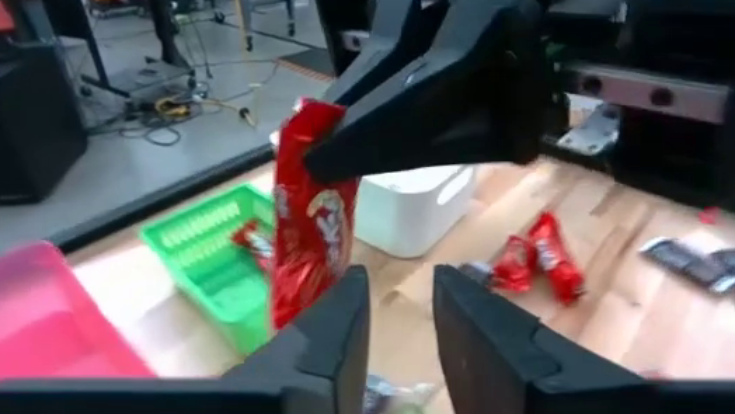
Question: Tell me whether the spot at pixel (187, 320) is closer to the camera than the spot at pixel (194, 32).
Answer: Yep

Question: Tell me whether the spot at pixel (246, 96) is closer to the camera than the spot at pixel (509, 221).
Answer: Nope

Question: Tell me whether the spot at pixel (18, 202) is closer to the camera than the spot at pixel (32, 372).
Answer: Nope

Question: For this image, determine the depth of the spot at pixel (293, 32). In feet, please.
Answer: 14.9

Question: Estimate the distance that separates the spot at pixel (246, 96) and the spot at pixel (509, 221). In feet, please.
Answer: 10.0

